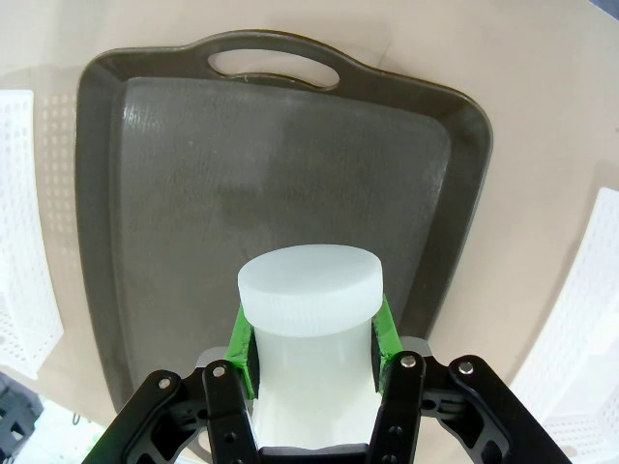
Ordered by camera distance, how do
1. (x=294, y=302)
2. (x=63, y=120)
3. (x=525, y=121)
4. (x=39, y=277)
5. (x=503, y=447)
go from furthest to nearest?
1. (x=39, y=277)
2. (x=63, y=120)
3. (x=525, y=121)
4. (x=294, y=302)
5. (x=503, y=447)

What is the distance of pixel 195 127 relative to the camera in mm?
226

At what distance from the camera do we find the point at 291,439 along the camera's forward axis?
0.411ft

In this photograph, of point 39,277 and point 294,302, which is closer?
point 294,302

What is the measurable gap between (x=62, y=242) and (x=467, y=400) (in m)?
0.344

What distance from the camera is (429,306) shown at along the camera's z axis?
248mm

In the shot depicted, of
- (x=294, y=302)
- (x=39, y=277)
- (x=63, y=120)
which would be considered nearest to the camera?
(x=294, y=302)

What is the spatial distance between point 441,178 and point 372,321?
139 millimetres

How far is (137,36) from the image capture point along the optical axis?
0.675 feet

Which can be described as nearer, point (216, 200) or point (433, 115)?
point (433, 115)

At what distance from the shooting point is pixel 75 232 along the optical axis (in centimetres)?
27.2

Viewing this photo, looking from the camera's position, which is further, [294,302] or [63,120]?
[63,120]

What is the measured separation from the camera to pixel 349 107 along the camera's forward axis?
0.704 ft

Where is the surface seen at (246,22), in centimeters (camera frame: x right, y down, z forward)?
(-4.3, -14.6, 20.1)

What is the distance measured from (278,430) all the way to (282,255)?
0.239 feet

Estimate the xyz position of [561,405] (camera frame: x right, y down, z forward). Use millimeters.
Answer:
(299, 196, 305)

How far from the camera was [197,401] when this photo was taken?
0.094m

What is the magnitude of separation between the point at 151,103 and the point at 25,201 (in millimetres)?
163

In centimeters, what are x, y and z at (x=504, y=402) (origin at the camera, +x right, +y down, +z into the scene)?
(5.3, 4.4, 7.8)

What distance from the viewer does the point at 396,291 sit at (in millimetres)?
262

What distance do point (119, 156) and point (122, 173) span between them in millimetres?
14

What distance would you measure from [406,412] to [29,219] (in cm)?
34.4

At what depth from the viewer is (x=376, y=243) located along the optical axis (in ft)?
0.815
